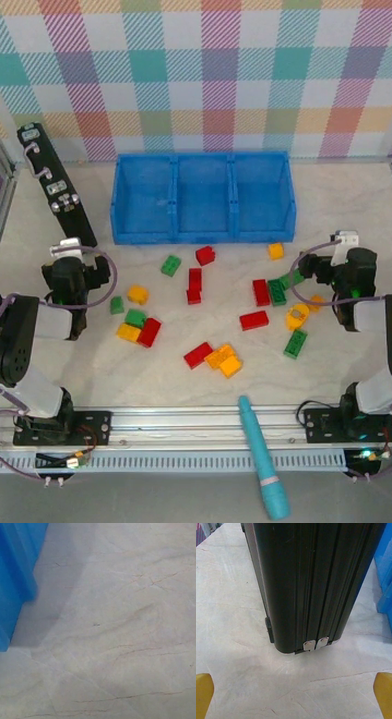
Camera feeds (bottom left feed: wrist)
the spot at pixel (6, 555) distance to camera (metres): 0.18
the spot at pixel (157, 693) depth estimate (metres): 0.16
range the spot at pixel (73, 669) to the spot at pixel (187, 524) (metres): 0.18
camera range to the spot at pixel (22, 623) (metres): 0.21
